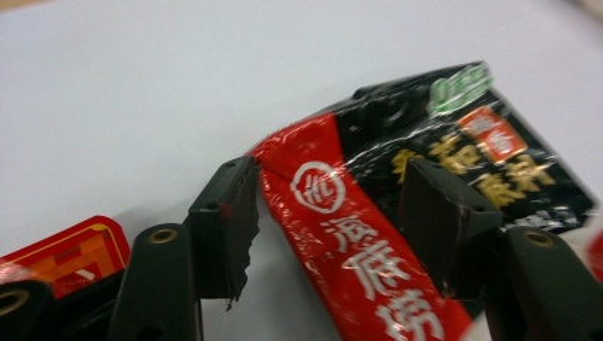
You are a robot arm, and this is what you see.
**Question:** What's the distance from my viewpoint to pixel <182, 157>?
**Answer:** about 16.2 centimetres

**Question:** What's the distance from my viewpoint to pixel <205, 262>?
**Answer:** about 7.2 centimetres

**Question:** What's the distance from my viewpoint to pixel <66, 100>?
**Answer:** about 17.2 centimetres

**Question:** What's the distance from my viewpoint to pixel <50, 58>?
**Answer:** about 18.4 centimetres

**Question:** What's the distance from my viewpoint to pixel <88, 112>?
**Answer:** about 17.0 centimetres

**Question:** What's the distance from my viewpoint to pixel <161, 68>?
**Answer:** about 18.9 centimetres

